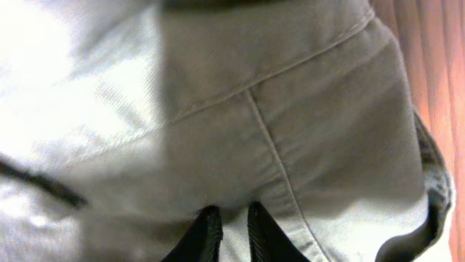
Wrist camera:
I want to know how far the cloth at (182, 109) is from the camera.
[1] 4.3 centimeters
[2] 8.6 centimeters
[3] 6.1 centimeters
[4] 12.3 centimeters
2
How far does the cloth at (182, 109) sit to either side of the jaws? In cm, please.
left 1.8 centimeters
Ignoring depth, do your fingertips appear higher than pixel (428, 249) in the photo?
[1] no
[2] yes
2
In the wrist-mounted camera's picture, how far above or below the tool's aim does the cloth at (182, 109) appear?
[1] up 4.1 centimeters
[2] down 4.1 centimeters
1
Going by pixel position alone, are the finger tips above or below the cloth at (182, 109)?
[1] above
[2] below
2
